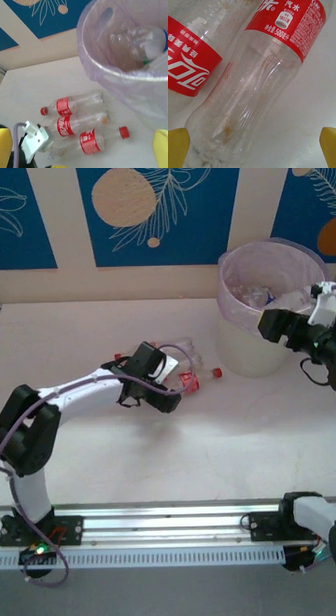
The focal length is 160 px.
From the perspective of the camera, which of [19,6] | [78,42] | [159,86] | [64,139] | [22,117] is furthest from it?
[22,117]

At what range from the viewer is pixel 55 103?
560 millimetres

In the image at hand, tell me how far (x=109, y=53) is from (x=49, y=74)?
17.44 inches

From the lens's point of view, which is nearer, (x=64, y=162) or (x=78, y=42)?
(x=78, y=42)

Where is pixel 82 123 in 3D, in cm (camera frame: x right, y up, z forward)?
(-0.6, -11.5, 48.6)

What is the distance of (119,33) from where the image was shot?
35.4cm

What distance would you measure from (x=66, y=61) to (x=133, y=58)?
466mm

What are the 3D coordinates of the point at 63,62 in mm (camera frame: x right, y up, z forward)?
(-95, 99, 750)

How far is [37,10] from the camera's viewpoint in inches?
22.62

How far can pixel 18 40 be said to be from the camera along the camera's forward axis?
2.409ft

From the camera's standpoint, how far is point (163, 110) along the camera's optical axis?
0.684 ft

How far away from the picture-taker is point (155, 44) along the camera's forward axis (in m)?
0.28

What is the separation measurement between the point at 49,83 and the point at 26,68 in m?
0.23

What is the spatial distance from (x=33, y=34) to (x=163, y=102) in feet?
2.03

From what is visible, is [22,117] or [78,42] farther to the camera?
[22,117]

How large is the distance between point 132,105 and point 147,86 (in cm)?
5.6

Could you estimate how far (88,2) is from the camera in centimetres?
51.4

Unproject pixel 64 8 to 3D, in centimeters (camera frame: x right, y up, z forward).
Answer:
(-6.7, 25.8, 55.1)

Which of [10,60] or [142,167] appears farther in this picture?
[10,60]

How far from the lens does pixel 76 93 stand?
61.6cm

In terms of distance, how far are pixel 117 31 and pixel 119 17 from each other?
0.098 feet

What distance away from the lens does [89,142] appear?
429 millimetres

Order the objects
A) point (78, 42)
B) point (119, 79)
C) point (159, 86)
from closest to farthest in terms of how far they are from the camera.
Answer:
point (159, 86) < point (119, 79) < point (78, 42)
